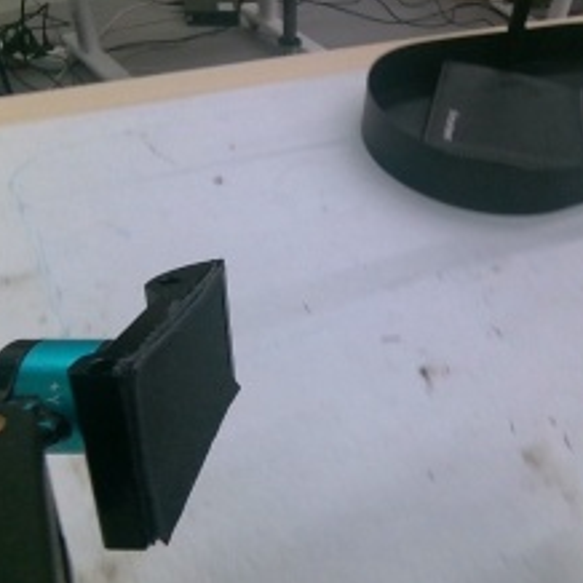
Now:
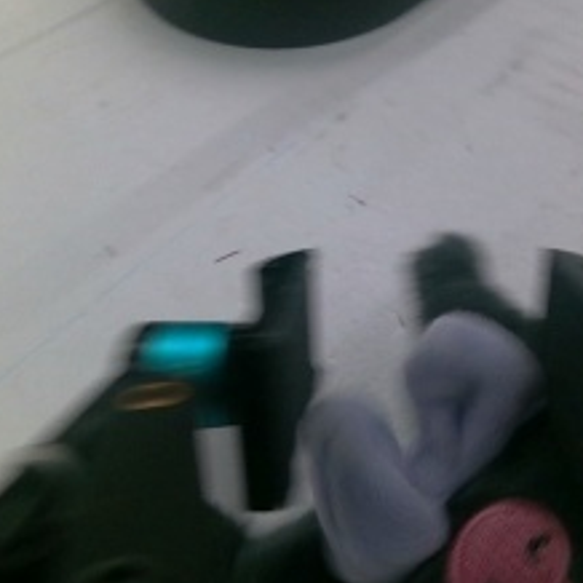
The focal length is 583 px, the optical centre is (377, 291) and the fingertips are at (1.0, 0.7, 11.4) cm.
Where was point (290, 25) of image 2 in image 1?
[473, 194]
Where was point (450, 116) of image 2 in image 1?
[579, 293]
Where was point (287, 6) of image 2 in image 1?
[477, 181]
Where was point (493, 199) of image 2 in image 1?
out of view
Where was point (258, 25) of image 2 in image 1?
[448, 188]
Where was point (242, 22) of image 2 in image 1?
[436, 183]
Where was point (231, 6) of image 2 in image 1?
[435, 170]
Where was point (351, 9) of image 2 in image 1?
[524, 195]
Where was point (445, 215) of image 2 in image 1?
[560, 363]
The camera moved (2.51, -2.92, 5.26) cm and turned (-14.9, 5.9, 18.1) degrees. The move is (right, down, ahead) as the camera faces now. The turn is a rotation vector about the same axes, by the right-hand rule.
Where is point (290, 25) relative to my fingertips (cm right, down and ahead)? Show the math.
In image 1: (473, 194)
Lens distortion: small
With the camera's turn undone = (473, 194) rotated by (14.9, -5.9, -18.1) degrees = (356, 13)
Shift in x = 356 − 290 = 66 px
Pixels from centre = 356 − 377 = -21 px
Depth = (focal length × move right − pixels from centre × move ahead) ÷ shift = (583 × 2.51 − (-21) × 5.26) ÷ 66 = (1463.33 − (-110.46)) ÷ 66 = 1573.79 ÷ 66 = 23.8 cm
Right of the camera = (x − centre x) × depth ÷ focal length = (290 − 377) × 23.8 ÷ 583 = -3.6 cm
Down from the camera = (y − centre y) × depth ÷ focal length = (25 − 291) × 23.8 ÷ 583 = -10.9 cm
Offset = (right, down, depth) − fingertips = (-3.6, -10.9, 23.8) − (1.0, 0.7, 11.4) = (-4.6, -11.6, 12.4) cm
Would the fingertips close on that exact spot? no
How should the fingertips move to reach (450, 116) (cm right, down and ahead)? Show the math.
In image 1: (579, 293)
Lens distortion: small
With the camera's turn undone = (579, 293) rotated by (14.9, -5.9, -18.1) degrees = (489, 87)
Shift in x = 489 − 450 = 39 px
Pixels from centre = 489 − 377 = 112 px
Depth = (focal length × move right − pixels from centre × move ahead) ÷ shift = (583 × 2.51 − 112 × 5.26) ÷ 39 = (1463.33 − 589.12) ÷ 39 = 874.21 ÷ 39 = 22.4 cm
Right of the camera = (x − centre x) × depth ÷ focal length = (450 − 377) × 22.4 ÷ 583 = 2.8 cm
Down from the camera = (y − centre y) × depth ÷ focal length = (116 − 291) × 22.4 ÷ 583 = -6.7 cm
Offset = (right, down, depth) − fingertips = (2.8, -6.7, 22.4) − (1.0, 0.7, 11.4) = (1.8, -7.4, 11.0) cm
Would the fingertips close on that exact spot? no
